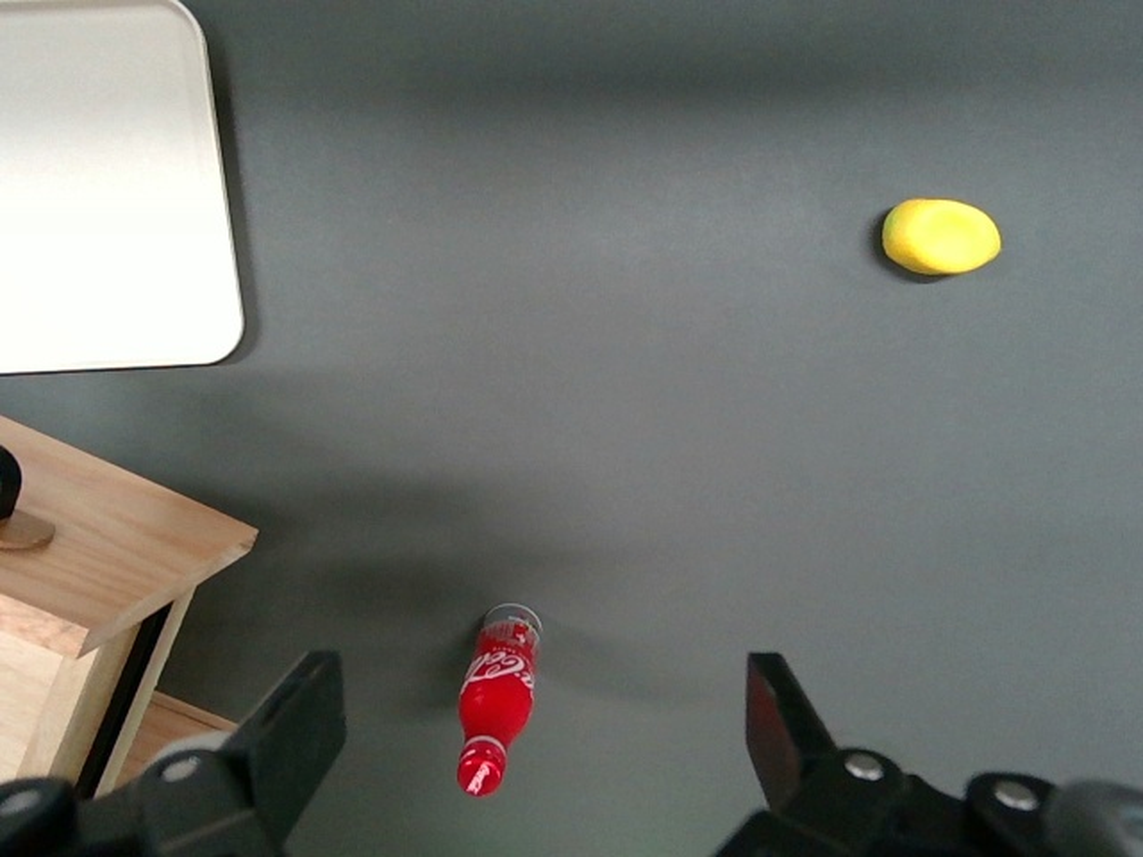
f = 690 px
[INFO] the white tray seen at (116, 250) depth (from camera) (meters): 0.537
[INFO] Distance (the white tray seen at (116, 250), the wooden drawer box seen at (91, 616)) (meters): 0.373
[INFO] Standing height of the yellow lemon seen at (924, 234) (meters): 0.043
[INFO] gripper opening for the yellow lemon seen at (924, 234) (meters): 0.053
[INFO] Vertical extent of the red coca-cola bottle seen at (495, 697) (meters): 0.187
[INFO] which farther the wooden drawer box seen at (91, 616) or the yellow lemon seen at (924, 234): yellow lemon
